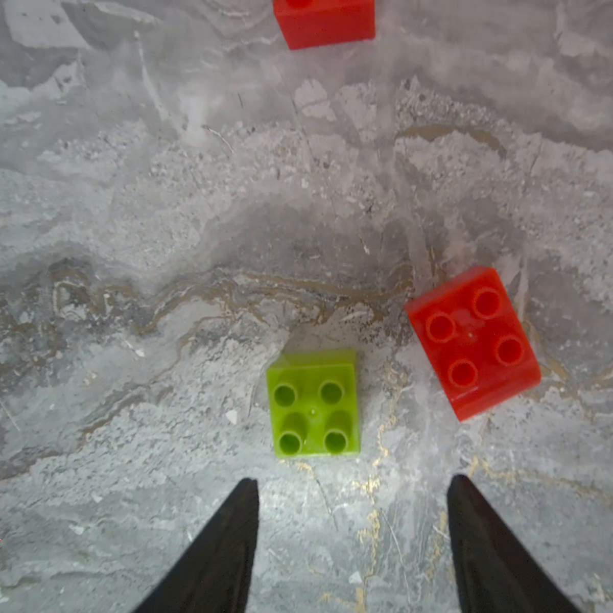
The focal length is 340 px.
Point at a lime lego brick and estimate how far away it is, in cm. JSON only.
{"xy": [309, 379], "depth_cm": 12.2}
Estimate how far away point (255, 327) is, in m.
0.14
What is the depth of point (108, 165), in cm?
13.8
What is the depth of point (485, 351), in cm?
11.8
